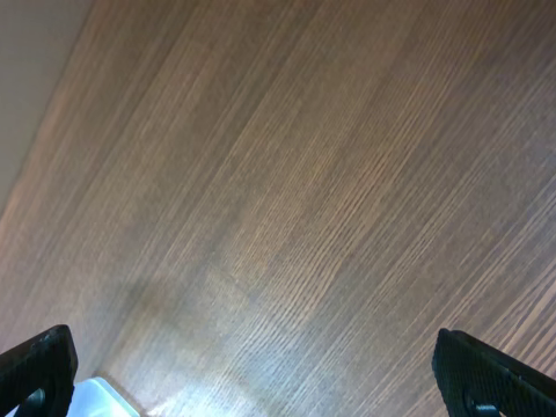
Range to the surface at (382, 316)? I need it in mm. 291
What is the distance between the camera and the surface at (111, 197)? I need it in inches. 16
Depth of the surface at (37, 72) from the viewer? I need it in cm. 41
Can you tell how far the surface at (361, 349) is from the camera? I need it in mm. 295
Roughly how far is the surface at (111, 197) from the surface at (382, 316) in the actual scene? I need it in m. 0.29
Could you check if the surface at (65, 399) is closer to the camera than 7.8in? Yes.
